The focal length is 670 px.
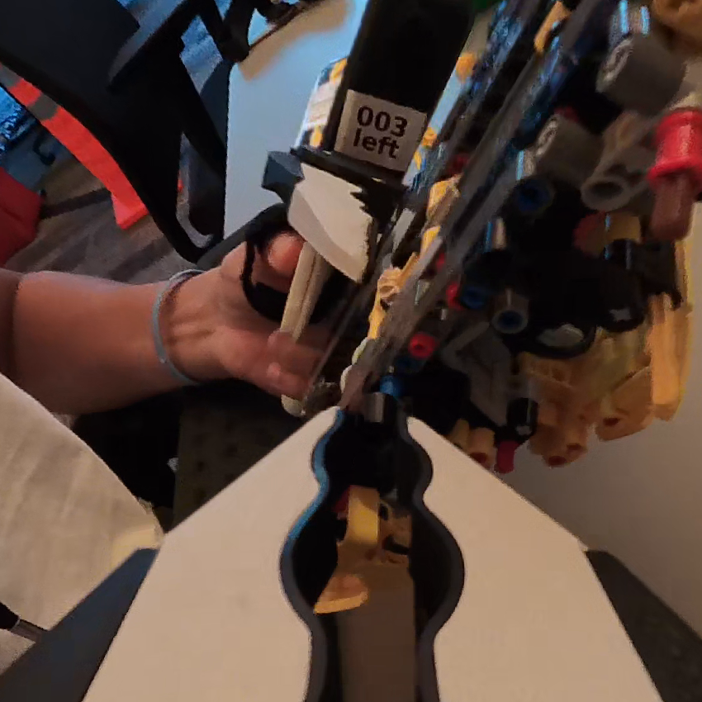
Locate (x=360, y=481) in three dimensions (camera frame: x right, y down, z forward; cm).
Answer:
(0.2, 3.1, 14.6)

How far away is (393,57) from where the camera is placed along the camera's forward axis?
33.0 centimetres

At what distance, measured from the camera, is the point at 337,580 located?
14.5cm

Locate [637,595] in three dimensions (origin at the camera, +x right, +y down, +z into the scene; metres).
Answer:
(0.038, 0.033, 0.081)

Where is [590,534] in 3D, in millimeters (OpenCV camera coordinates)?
(99, 78, 261)

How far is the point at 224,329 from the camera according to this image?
373mm

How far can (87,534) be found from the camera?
15.79 inches

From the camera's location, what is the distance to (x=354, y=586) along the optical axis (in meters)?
0.146

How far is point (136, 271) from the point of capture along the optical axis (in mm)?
2416

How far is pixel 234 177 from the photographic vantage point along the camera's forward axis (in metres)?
0.653

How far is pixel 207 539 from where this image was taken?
95 mm

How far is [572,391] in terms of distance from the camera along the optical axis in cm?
16.0
